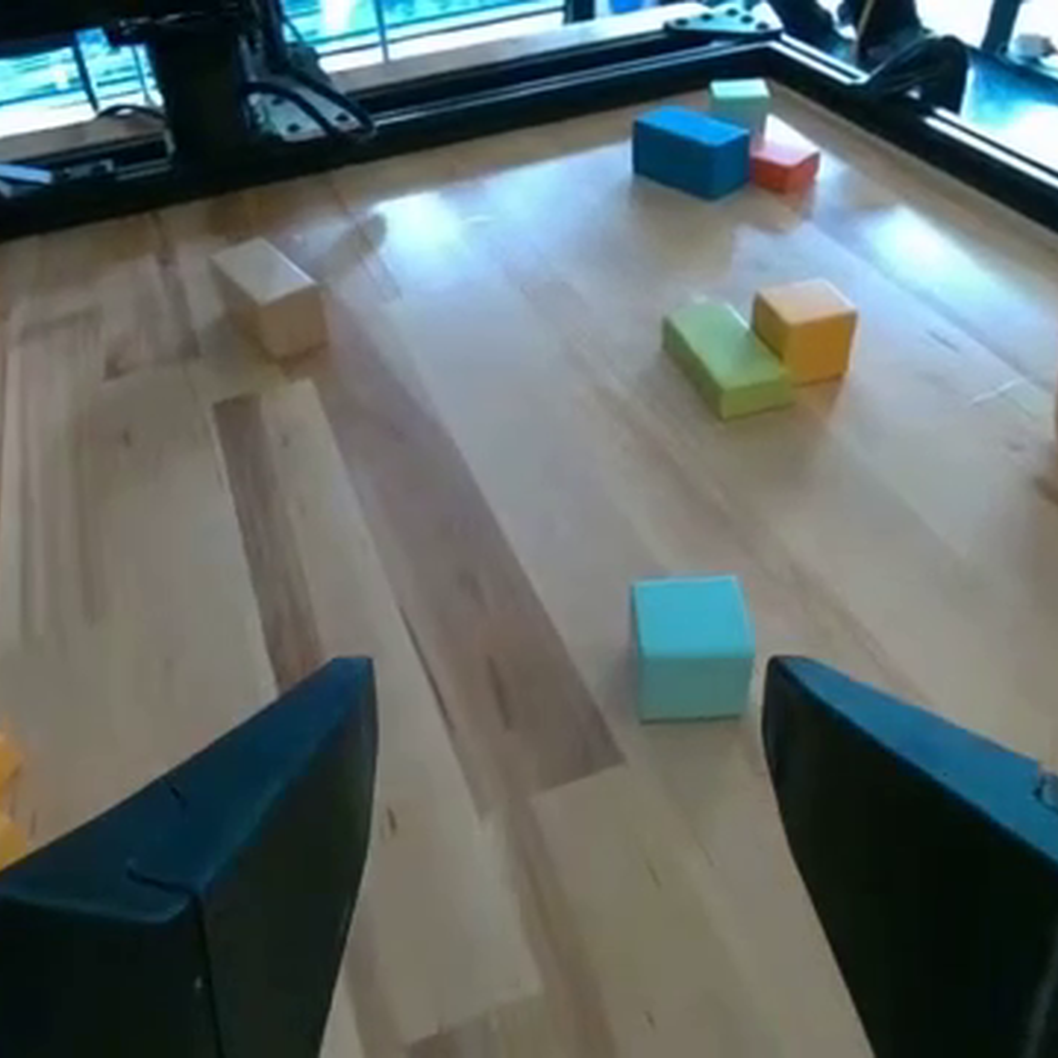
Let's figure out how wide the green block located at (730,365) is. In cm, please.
3.2
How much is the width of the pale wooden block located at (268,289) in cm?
3.5
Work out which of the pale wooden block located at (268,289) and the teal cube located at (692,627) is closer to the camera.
teal cube
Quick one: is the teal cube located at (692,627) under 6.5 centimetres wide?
yes
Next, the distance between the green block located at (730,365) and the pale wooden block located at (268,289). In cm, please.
20.0
